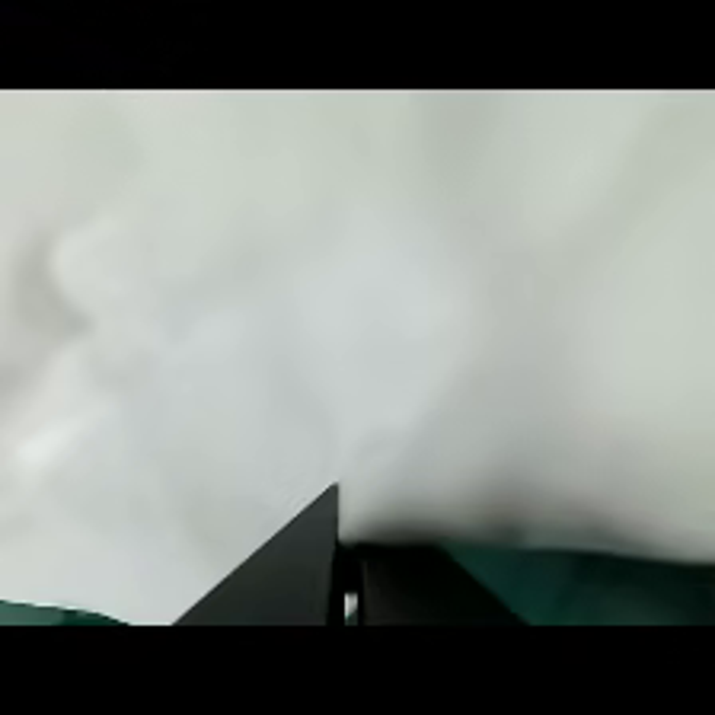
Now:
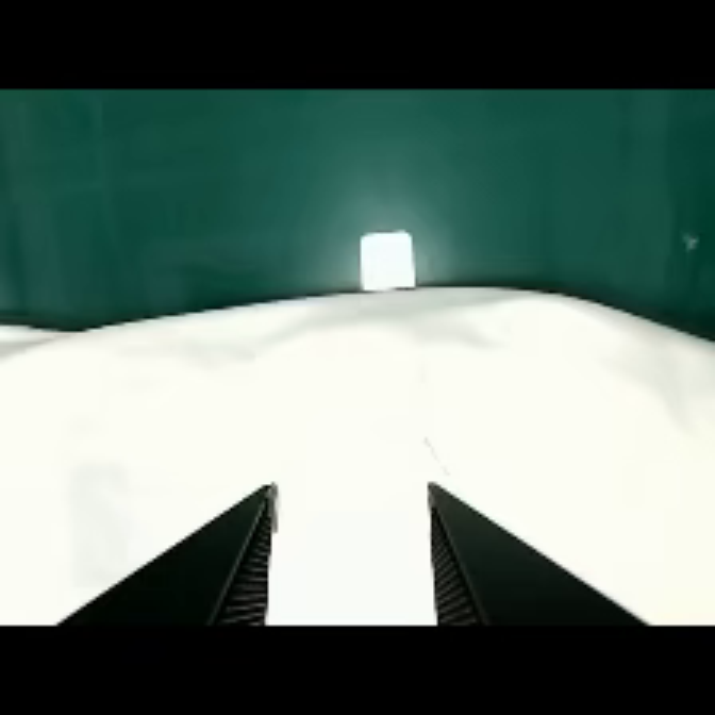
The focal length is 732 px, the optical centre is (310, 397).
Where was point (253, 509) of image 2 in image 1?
on the gripper
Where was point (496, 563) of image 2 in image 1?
on the gripper
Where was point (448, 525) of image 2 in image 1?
on the gripper
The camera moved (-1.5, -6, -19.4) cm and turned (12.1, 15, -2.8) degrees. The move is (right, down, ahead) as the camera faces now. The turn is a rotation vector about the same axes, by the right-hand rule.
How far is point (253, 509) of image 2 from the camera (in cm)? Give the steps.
Match in image 1: it moves with the camera, so can't triangulate
Depth by eye ~ 15.1 cm
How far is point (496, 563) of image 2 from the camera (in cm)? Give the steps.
Match in image 1: it moves with the camera, so can't triangulate
Depth by eye ~ 12.6 cm
